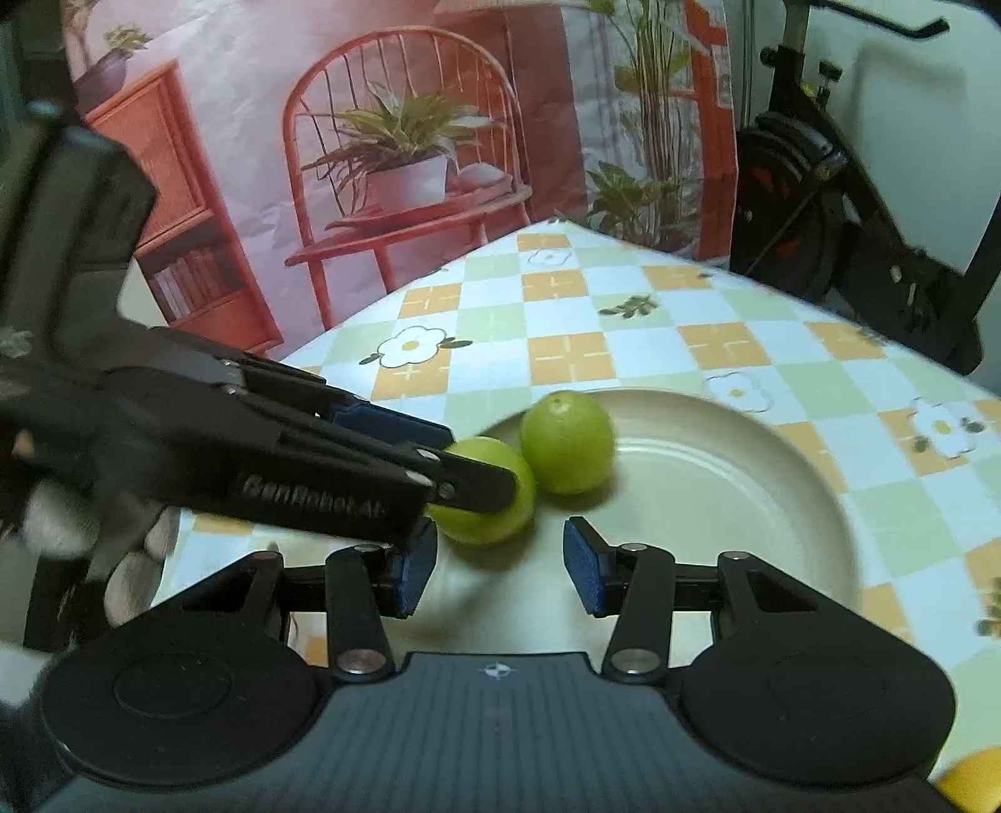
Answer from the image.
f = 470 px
Is the yellow fruit at (568, 436) wider than 0.7 inches across? True or false? true
how far and which way, in camera directions (left/right, up/down, forward/back), is the plate at (704, 481) from the yellow fruit at (568, 436)? 2.6 inches to the right, 0.9 inches down and 0.3 inches forward
